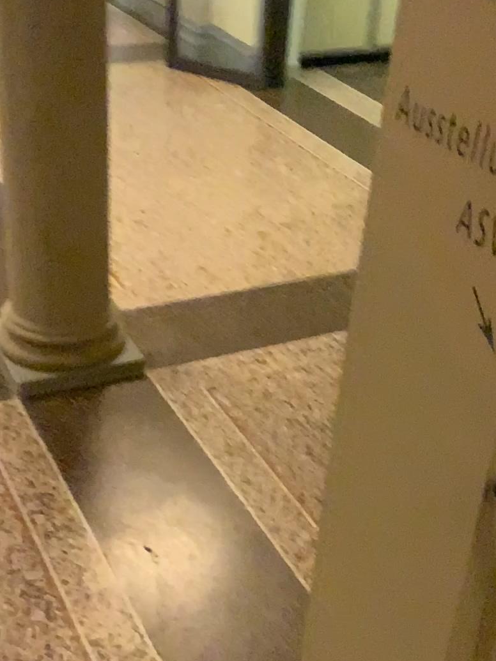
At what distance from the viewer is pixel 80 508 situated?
11.1 ft

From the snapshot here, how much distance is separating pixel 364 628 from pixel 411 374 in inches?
20.0

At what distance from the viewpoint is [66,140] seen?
369 cm

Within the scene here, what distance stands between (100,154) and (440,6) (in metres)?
2.60

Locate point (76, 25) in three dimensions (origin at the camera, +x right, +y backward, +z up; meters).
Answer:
(-0.58, -3.46, 1.03)

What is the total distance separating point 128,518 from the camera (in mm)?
3362

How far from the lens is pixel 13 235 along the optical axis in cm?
388

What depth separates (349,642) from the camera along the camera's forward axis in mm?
1763

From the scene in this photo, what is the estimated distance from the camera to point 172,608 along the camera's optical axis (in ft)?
9.92

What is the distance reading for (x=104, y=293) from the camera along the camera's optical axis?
4098 millimetres

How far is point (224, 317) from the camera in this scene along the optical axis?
4.55 metres

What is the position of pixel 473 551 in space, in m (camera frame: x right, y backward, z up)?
(0.32, -1.46, -0.32)

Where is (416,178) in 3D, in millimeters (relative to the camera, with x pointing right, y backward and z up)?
(224, -1372, 202)

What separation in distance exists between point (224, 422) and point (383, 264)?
2443mm

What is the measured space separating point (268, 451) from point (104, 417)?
0.65 meters

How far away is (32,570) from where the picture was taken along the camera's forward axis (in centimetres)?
312
